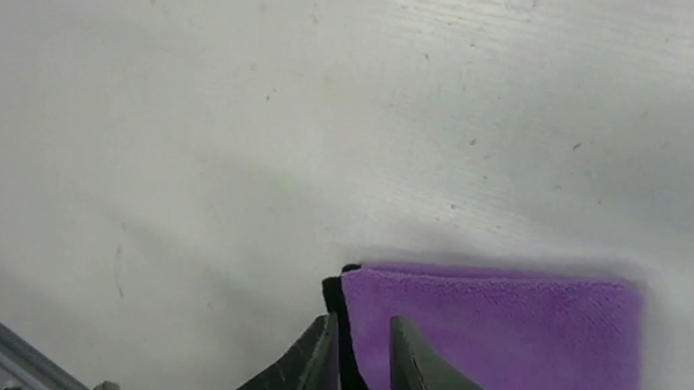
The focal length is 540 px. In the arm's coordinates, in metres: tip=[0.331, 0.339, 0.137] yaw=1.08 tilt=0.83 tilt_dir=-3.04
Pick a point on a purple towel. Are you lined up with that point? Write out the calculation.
Purple towel: pixel (548, 343)
Where the gripper would land if lowered vertically: (495, 257)
Offset right in the image ≈ 0.029 m
Offset up in the image ≈ -0.035 m
Image right, in the arm's axes = (cos(yaw), sin(yaw)) = (cos(1.08), sin(1.08)) = (0.471, 0.882)
Image up, in the arm's axes = (-sin(yaw), cos(yaw)) = (-0.882, 0.471)
Move = offset right × image right + offset up × image up = 0.029 × (0.471, 0.882) + (-0.035) × (-0.882, 0.471) = (0.045, 0.009) m
Goal = tip + move = (0.331, 0.339) + (0.045, 0.009) = (0.376, 0.348) m
Length of the move = √(0.045² + 0.009²) = 0.046 m
Lined up (within 0.02 m)? 0.046 ≥ 0.02, so no
